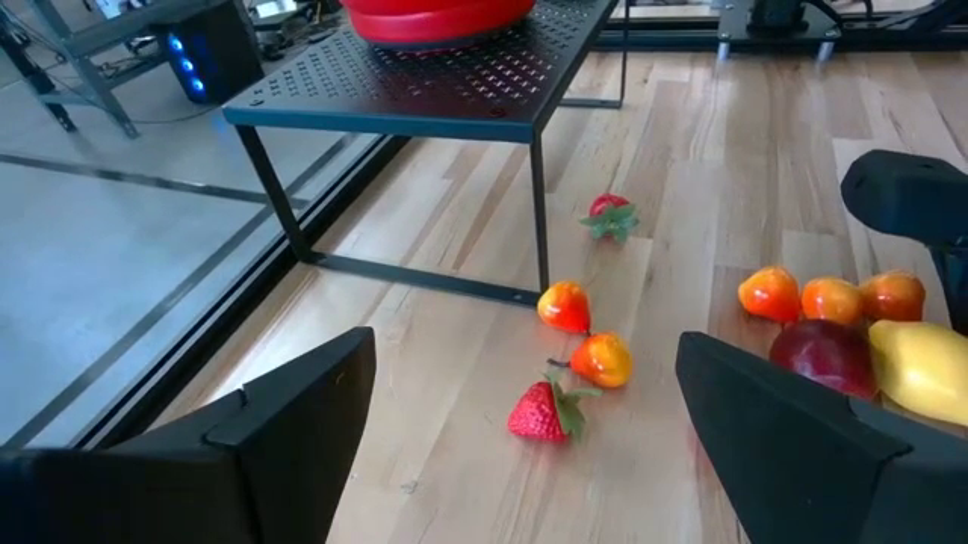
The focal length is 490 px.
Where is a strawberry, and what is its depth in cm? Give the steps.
Position in the image: (546, 417)
Edges: (520, 400), (584, 421)
Size in pixels = sqrt((584 - 520)^2 + (421 - 400)^2) = 67 px
True size: about 3.5 cm
Depth = focal length * true size / size in pixels = 490 * 3.5 / 67 = 25.6 cm
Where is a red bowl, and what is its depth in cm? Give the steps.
Position in the image: (398, 23)
Edges: (353, 24), (510, 24)
Size in pixels = 510 - 353 = 157 px
True size: about 11.2 cm
Depth = focal length * true size / size in pixels = 490 * 11.2 / 157 = 35.0 cm
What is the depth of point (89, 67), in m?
2.57
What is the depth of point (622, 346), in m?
0.28
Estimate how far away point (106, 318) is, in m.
1.67
